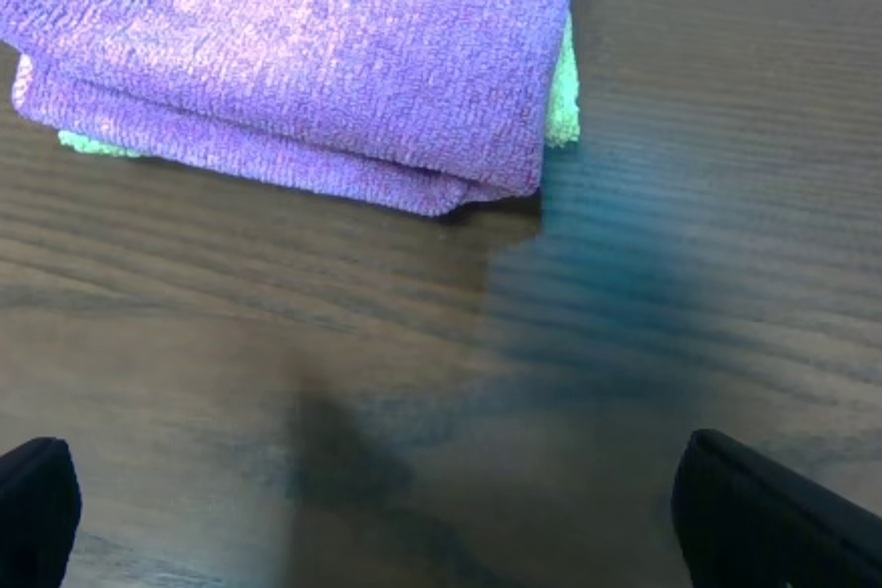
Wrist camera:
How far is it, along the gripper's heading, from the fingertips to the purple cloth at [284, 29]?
3.6 in in the pointing direction.

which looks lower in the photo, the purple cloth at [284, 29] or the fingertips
In the photo, the fingertips appear lower than the purple cloth at [284, 29].

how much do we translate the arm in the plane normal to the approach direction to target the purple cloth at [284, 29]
That's 0.7 in left and 1.9 in up.

